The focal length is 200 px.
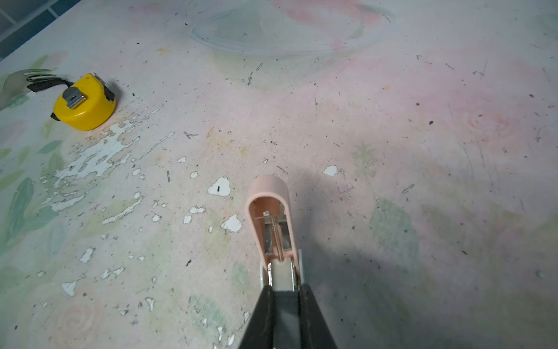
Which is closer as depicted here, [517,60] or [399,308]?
[399,308]

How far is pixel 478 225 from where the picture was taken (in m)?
0.141

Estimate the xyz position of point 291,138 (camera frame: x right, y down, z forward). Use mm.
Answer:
(7, -40, 192)

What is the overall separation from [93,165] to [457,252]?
13.40 inches

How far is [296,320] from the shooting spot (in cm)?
8.1

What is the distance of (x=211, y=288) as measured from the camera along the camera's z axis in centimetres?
14.8

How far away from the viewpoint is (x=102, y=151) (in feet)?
0.712

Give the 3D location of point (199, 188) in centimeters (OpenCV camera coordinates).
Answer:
(-7.9, 0.5, 18.3)

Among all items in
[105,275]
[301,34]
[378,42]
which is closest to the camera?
[105,275]

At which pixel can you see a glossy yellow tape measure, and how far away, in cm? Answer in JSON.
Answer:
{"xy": [84, 105], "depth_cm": 21.9}

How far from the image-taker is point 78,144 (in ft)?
0.743

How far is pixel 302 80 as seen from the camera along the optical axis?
22.0cm

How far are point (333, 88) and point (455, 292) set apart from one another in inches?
7.47

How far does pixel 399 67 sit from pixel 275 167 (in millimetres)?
170

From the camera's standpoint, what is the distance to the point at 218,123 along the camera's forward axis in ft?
0.692

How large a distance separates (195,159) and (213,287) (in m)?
0.112

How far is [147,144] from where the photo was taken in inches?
8.37

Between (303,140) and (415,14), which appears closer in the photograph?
(303,140)
